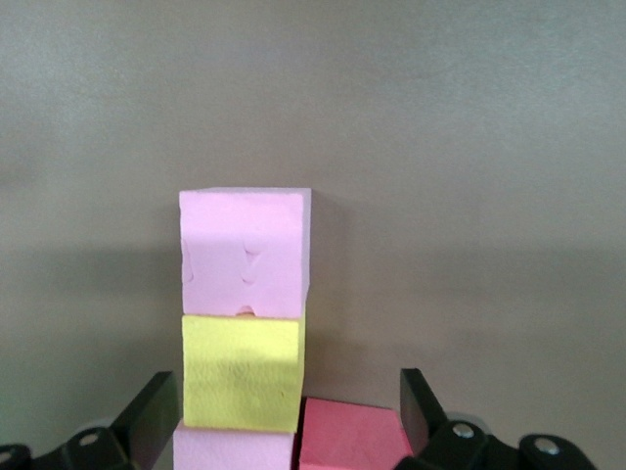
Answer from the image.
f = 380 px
how much further is the red cube at x=352, y=439 than point x=190, y=225 from the cam
Tell me briefly.
Roughly 4cm.
Work out how far the yellow cube at x=242, y=372 is from the red cube at x=352, y=439. Answer in a sentence.
They're about 8cm apart.
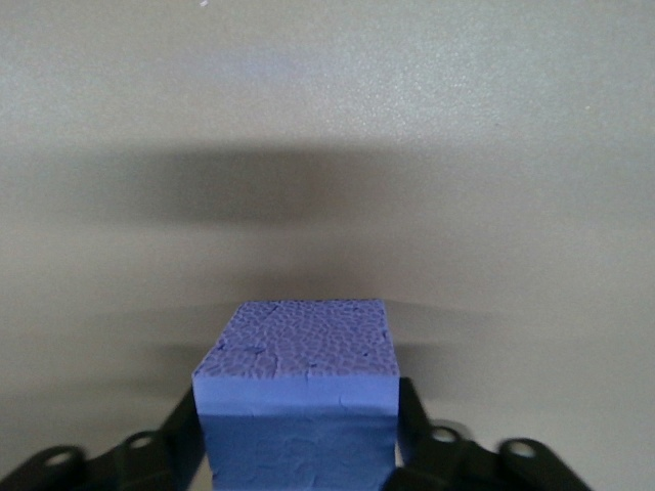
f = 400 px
how much further is point x=579, y=373 than point x=464, y=107 from the cam
Tell me briefly.
Roughly 3cm.
Work out how far the blue-purple block at x=298, y=399 is from point x=357, y=266. Answer in a sentence.
They're about 6cm apart.
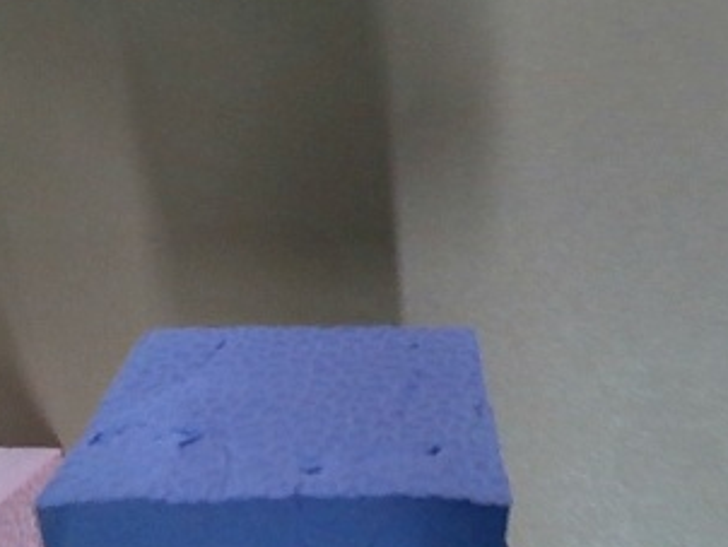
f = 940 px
Work out how far the purple block at x=283, y=545 is from point x=20, y=112. Answer in a sentence.
They're about 18cm apart.
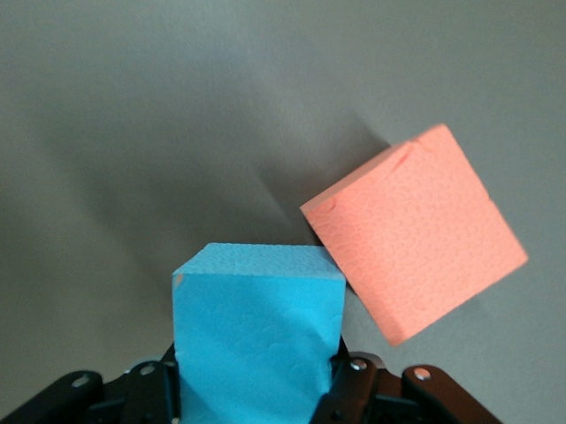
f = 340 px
Work out how far point x=170, y=387 is from point x=119, y=171. Answer in a sentence.
They're about 12cm apart.
